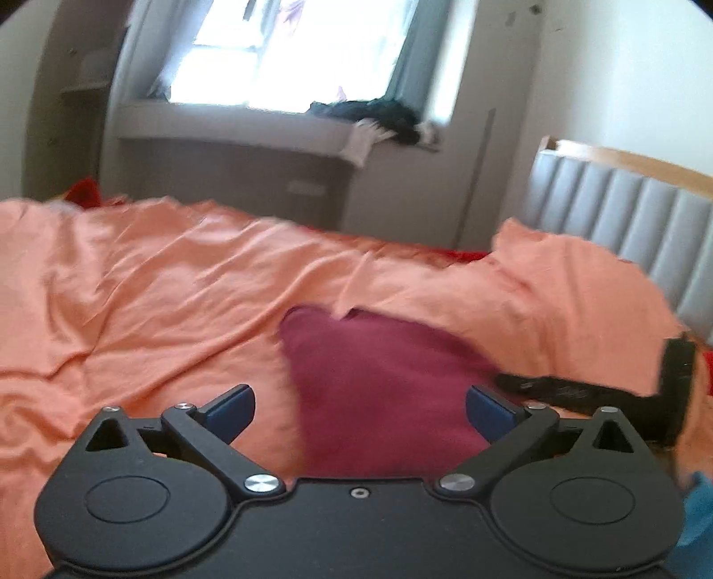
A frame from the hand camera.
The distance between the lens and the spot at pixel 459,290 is 53.9 cm.
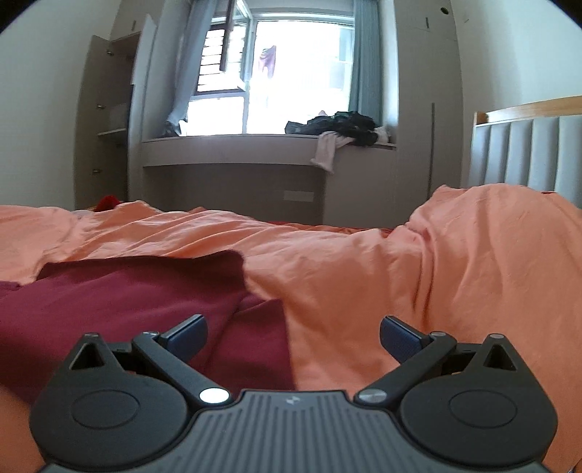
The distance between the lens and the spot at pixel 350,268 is 34.3 cm.
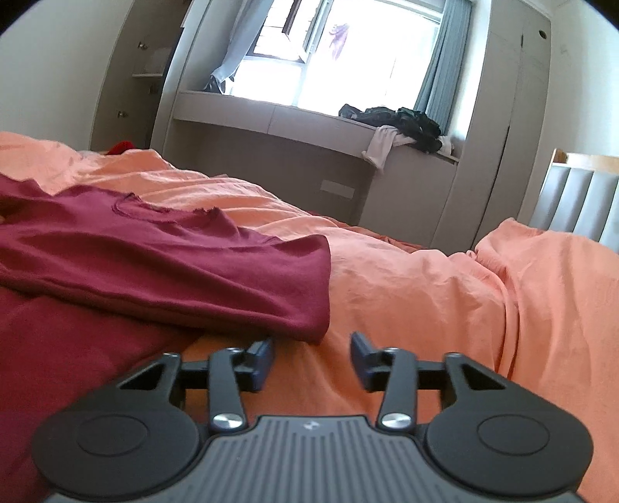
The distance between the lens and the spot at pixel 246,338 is 12.8 cm.
